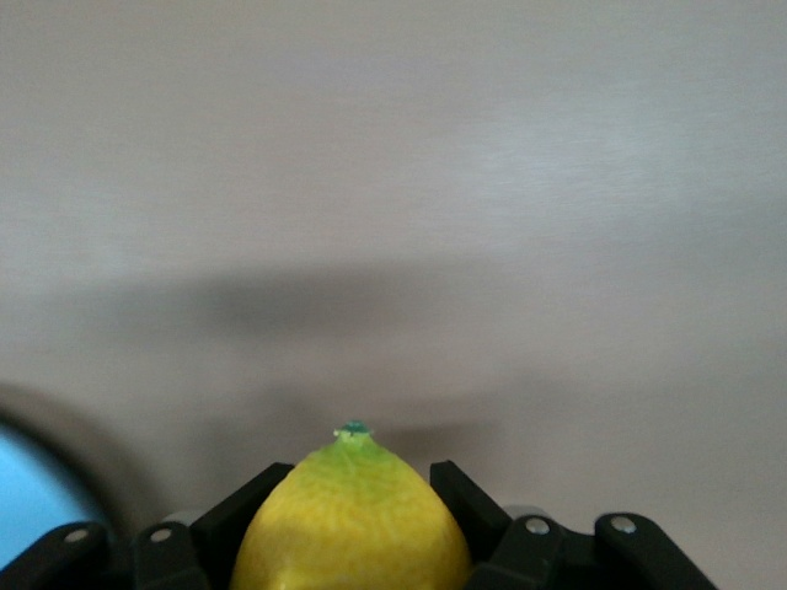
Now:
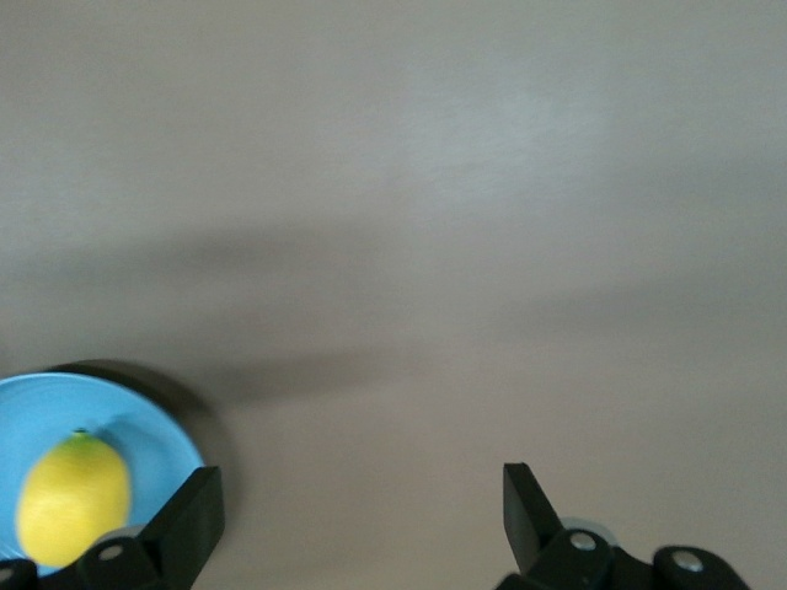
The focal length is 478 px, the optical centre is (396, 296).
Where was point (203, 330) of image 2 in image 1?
[142, 344]
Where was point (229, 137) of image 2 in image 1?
[185, 22]
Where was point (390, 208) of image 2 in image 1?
[451, 138]
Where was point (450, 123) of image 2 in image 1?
out of view
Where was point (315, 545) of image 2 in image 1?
out of view
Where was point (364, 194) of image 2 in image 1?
[406, 115]
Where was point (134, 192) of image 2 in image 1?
[40, 118]
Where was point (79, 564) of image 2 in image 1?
on the gripper
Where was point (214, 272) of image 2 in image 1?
[160, 249]
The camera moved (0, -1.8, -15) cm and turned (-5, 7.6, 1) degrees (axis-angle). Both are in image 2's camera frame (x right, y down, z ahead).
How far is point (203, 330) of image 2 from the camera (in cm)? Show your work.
In image 1: (142, 344)
Lens distortion: small
With the camera's turn undone = (142, 344) rotated by (5, -7.6, -1) degrees = (56, 310)
Disparity in x = 56 − 203 = -147 px
Pixels from centre = 56 − 396 = -340 px
Depth = (focal length × move right − pixels from centre × move ahead) ÷ disparity = (478 × 0 − (-340) × (-15)) ÷ (-147) = (0 − 5100) ÷ (-147) = -5100 ÷ (-147) = 34.7 cm
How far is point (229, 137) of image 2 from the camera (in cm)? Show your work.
In image 1: (185, 22)
Lens distortion: small
With the camera's turn undone = (185, 22) rotated by (5, -7.6, -1) degrees = (82, -56)
Disparity in y = -56 − 137 = -193 px
Pixels from centre = -56 − 296 = -352 px
Depth = (focal length × move down − pixels from centre × move ahead) ÷ disparity = (478 × (-1.8) − (-352) × (-15)) ÷ (-193) = (-860.4 − 5280) ÷ (-193) = -6140.4 ÷ (-193) = 31.8 cm
